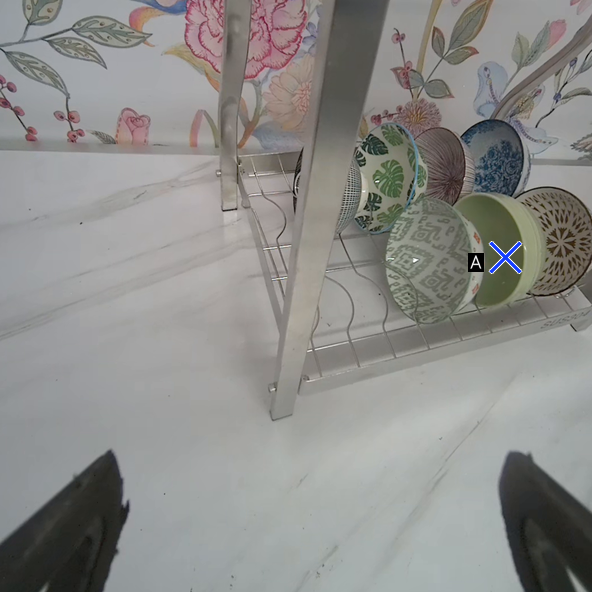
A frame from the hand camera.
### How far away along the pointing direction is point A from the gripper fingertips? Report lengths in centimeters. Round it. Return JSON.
{"answer_cm": 28}

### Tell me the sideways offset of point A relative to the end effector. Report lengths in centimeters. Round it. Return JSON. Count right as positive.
{"right_cm": 19}

